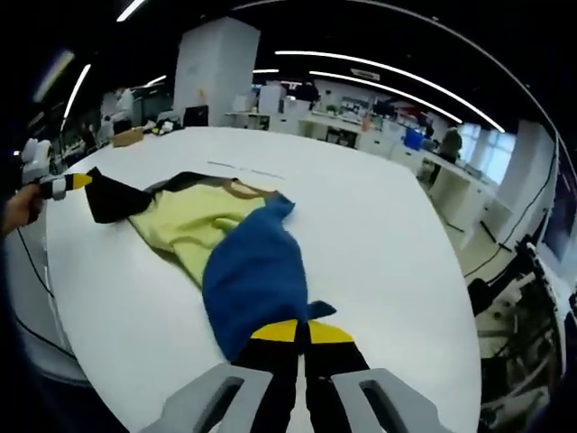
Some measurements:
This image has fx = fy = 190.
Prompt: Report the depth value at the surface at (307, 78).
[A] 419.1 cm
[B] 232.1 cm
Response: [A] 419.1 cm

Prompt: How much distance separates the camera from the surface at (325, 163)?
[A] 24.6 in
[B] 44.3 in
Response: [A] 24.6 in

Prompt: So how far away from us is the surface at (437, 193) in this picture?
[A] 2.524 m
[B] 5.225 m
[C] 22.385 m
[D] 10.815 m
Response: [A] 2.524 m

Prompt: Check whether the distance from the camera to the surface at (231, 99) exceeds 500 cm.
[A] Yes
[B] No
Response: [B] No

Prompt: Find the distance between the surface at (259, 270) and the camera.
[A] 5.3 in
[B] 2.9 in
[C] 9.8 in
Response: [A] 5.3 in

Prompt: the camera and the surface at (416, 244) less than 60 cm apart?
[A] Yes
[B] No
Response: [A] Yes

